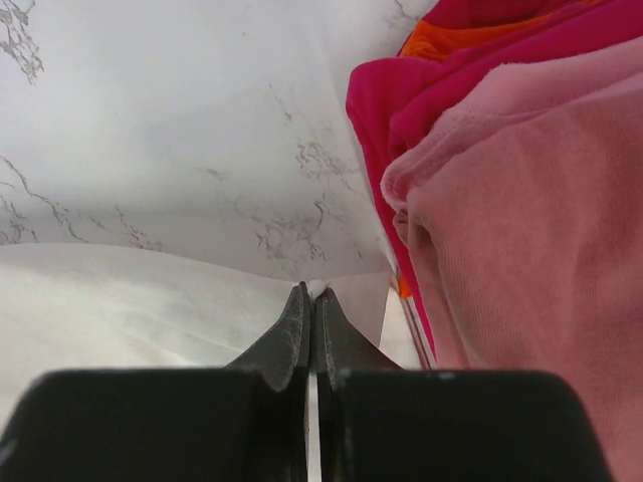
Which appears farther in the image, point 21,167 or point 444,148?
point 21,167

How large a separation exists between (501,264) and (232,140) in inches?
5.79

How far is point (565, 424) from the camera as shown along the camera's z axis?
31mm

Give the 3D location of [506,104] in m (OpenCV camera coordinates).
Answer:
(0.057, -0.042, 0.119)

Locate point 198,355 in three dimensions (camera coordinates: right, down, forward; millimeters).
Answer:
(-72, 67, 231)

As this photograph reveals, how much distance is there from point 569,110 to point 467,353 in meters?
0.07

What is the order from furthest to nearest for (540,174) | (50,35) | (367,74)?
(50,35) → (367,74) → (540,174)

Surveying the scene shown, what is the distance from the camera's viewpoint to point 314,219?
0.21 meters

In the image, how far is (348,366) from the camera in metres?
0.08

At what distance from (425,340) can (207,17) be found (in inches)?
7.91

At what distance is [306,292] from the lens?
13.7 centimetres

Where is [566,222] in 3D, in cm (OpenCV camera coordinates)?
(6.7, -0.5, 10.7)

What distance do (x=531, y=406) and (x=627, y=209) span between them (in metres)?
0.10

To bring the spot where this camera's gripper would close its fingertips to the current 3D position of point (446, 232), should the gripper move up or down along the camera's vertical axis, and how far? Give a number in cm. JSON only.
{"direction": "up", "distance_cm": 2.3}

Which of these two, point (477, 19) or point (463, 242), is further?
point (477, 19)

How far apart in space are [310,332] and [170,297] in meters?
0.14

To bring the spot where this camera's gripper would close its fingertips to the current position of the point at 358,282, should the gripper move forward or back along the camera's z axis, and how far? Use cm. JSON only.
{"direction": "forward", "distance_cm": 6.4}

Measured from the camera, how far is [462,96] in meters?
0.13

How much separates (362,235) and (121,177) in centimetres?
13.4

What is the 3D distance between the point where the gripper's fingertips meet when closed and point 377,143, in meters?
0.06

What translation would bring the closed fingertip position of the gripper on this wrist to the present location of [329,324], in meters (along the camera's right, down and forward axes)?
(0.004, 0.001, -0.045)

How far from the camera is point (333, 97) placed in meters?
0.20

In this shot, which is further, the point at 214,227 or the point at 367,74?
the point at 214,227

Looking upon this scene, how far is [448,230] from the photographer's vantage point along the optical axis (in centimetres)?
10.5

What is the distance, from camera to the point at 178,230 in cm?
21.7

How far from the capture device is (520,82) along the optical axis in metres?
0.12

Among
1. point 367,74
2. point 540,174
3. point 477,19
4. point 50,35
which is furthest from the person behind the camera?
point 50,35
